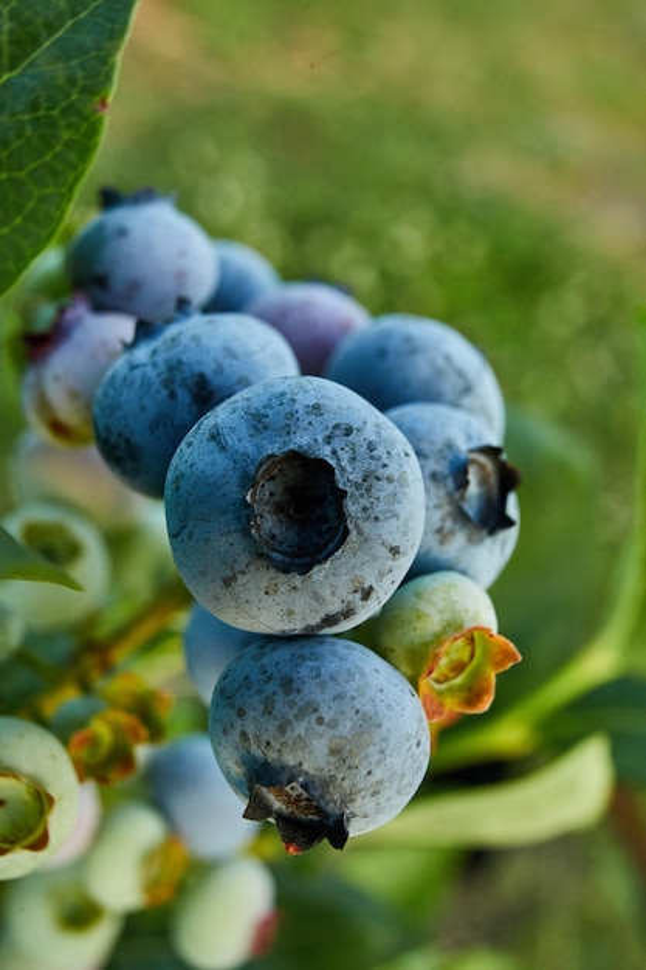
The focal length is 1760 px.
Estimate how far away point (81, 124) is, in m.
0.121
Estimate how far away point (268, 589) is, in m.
0.105
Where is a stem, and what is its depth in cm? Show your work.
Location: (112, 650)
Edges: (33, 710), (186, 592)
Size in the image = sqrt((186 - 33)^2 + (710 - 592)^2) = 193 px
Physical size ≈ 1.6 cm
Depth = focal length * physical size / size in the image = 1760 * 1.6 / 193 = 14.6 cm
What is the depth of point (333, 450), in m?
0.104
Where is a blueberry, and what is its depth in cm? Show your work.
Location: (293, 507)
Edges: (182, 575), (405, 439)
Size in the image = sqrt((405 - 182)^2 + (575 - 439)^2) = 261 px
Physical size ≈ 1.6 cm
Depth = focal length * physical size / size in the image = 1760 * 1.6 / 261 = 10.8 cm
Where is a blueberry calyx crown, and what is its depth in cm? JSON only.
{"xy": [296, 512], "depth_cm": 10.5}
